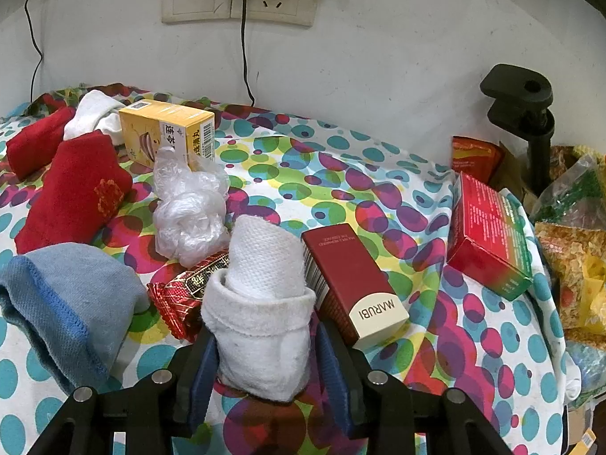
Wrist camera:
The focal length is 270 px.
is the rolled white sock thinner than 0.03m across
no
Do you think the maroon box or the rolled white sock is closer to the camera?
That's the rolled white sock.
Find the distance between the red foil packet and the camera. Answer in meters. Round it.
Approximately 0.12m.
